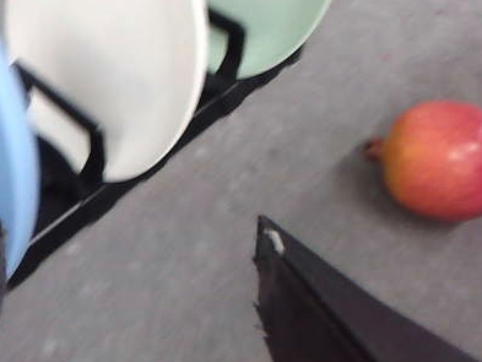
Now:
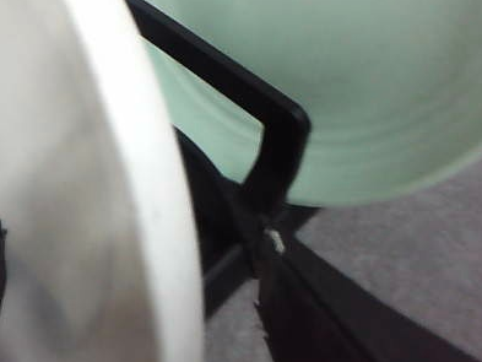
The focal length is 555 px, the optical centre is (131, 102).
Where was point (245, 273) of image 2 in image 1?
[217, 112]
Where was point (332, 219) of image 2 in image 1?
[258, 95]
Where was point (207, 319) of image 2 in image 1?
[200, 135]
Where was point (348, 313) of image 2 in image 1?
on the gripper
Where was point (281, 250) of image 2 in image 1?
on the gripper
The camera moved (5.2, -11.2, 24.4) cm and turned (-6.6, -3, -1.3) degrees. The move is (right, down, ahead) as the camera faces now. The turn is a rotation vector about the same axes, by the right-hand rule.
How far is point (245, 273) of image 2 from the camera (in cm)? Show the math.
In image 1: (217, 112)
Lens distortion: small
Without the rotation = (217, 112) rotated by (6.6, 3, 1.3) degrees = (248, 50)
Parallax in y = 50 - 273 = -223 px
Pixels from centre = 50 - 102 = -52 px
Depth = (focal length · move down - pixels from centre · move ahead) / parallax = (555 · (-11.2) - (-52) · 24.4) / (-223) = (-6216 - (-1268.8)) / (-223) = -4947.2 / (-223) = 22.2 cm
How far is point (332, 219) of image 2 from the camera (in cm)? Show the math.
In image 1: (258, 95)
Lens distortion: small
Without the rotation = (258, 95) rotated by (6.6, 3, 1.3) degrees = (291, 33)
Parallax in y = 33 - 219 = -186 px
Pixels from centre = 33 - 102 = -69 px
Depth = (focal length · move down - pixels from centre · move ahead) / parallax = (555 · (-11.2) - (-69) · 24.4) / (-186) = (-6216 - (-1683.6)) / (-186) = -4532.4 / (-186) = 24.4 cm
